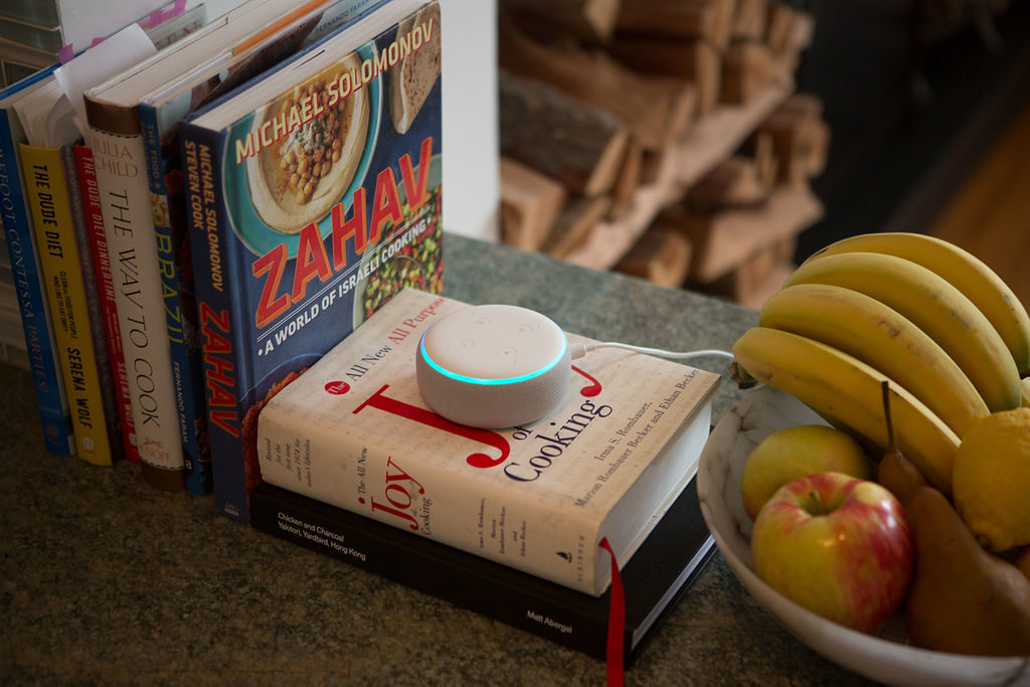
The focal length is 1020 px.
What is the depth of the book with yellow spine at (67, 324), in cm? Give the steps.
Edges: (43, 148), (101, 466)
Real span ≈ 22.1 cm
Apparent span = √((101 - 43)² + (466 - 148)²) = 323 px
Depth = focal length × real span / apparent span = 1020 × 22.1 / 323 = 69.8 cm
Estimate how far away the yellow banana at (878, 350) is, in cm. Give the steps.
Edges: (772, 296), (989, 414)
Real span ≈ 14.4 cm
Apparent span = √((989 - 772)² + (414 - 296)²) = 247 px
Depth = focal length × real span / apparent span = 1020 × 14.4 / 247 = 59.5 cm
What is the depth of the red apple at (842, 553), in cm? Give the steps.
Edges: (751, 553), (914, 553)
Real span ≈ 8.3 cm
Apparent span = 914 - 751 = 163 px
Depth = focal length × real span / apparent span = 1020 × 8.3 / 163 = 51.9 cm
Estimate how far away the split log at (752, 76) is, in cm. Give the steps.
Edges: (721, 74), (792, 74)
Real span ≈ 13.2 cm
Apparent span = 792 - 721 = 71 px
Depth = focal length × real span / apparent span = 1020 × 13.2 / 71 = 189.6 cm
